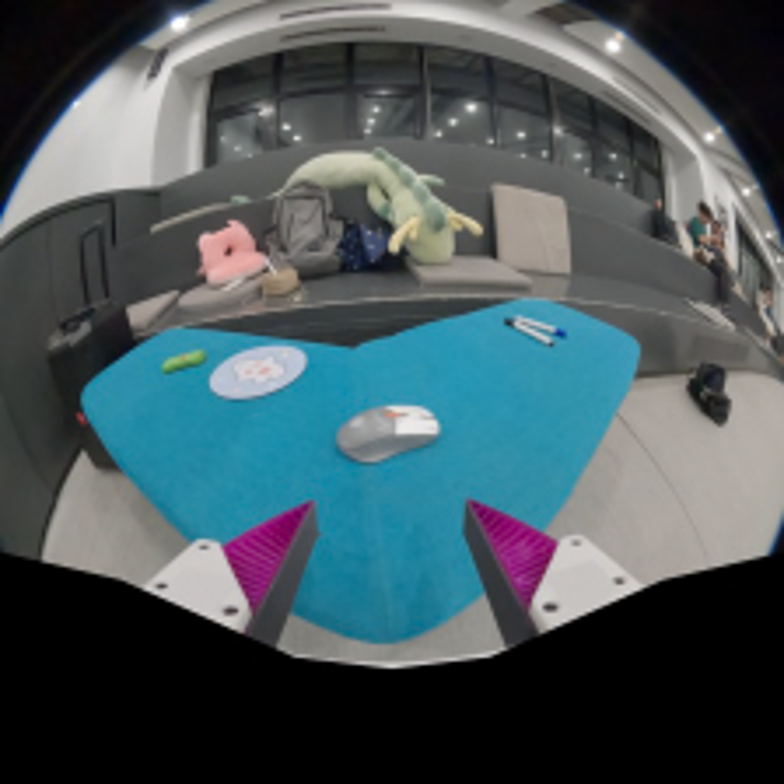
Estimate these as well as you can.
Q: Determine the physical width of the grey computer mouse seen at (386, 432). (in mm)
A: 60
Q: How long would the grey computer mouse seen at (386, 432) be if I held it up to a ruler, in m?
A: 0.123
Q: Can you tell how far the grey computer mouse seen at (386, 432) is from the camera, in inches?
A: 14.0
